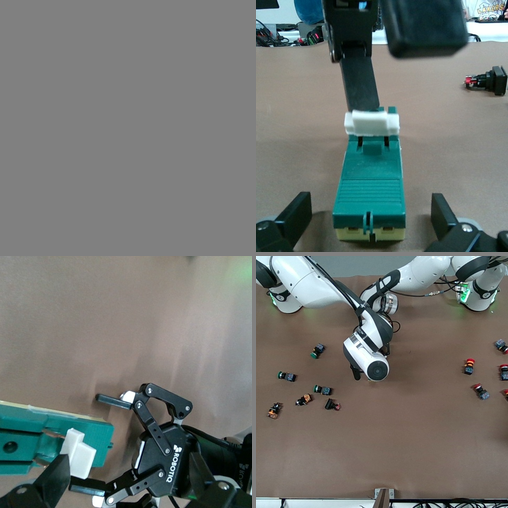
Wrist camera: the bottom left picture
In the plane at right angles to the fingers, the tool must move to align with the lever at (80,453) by 3.6 centimeters to the left and 0.9 centimeters up.
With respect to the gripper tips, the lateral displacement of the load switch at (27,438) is 7.2 centimeters to the left.
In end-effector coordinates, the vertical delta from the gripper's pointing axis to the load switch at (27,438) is 2.3 centimeters up.
